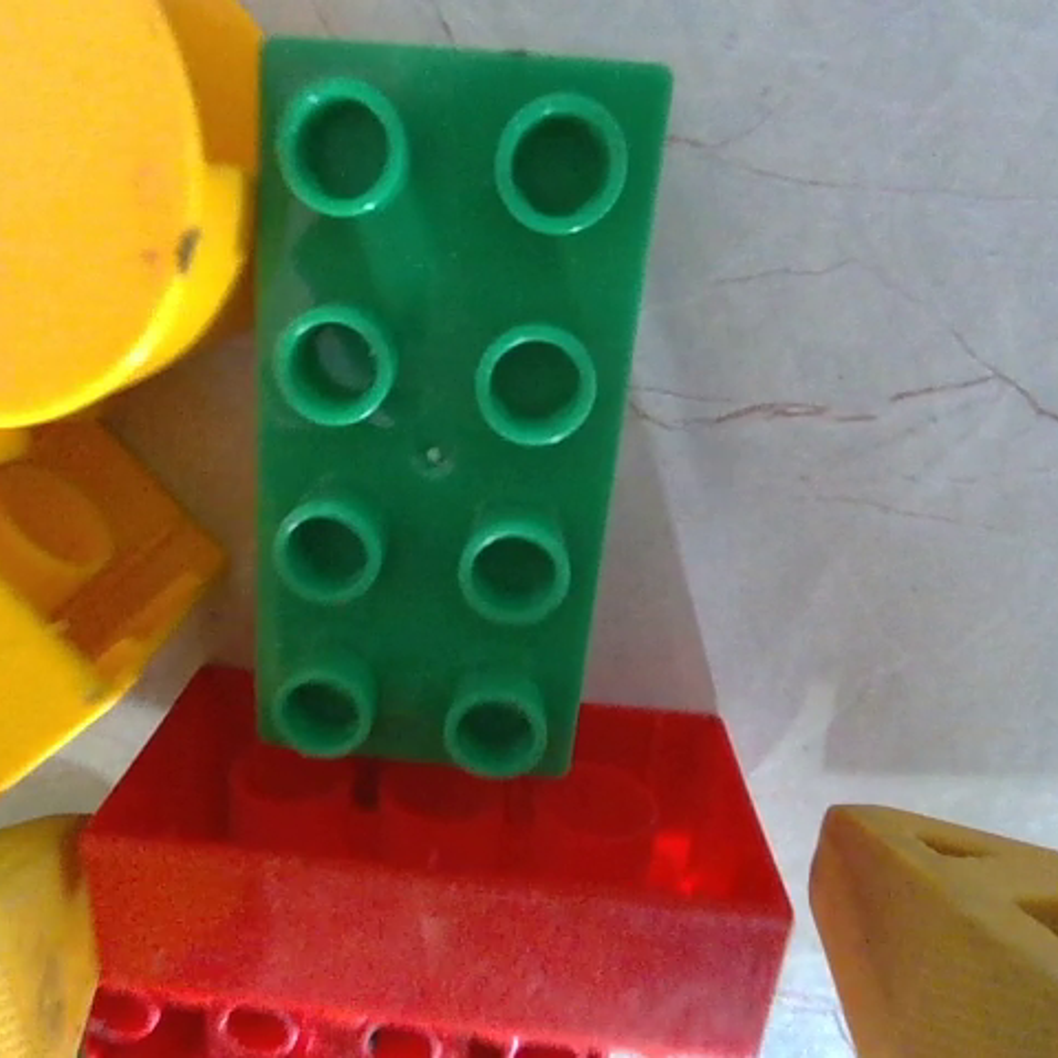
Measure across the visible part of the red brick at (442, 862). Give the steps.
Physical span ≈ 6.2 cm
Edges: (84, 862), (774, 862)
Span in the image = 774 − 84 = 690 px
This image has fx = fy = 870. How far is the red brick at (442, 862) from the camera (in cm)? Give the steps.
Depth = focal length × physical span / span in the image = 870 × 6.2 / 690 = 7.8 cm
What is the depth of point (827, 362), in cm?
8.7
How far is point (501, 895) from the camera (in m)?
0.074
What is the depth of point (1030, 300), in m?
0.084
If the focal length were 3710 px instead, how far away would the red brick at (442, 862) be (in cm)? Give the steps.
Depth = focal length × physical span / span in the image = 3710 × 6.2 / 690 = 33.3 cm
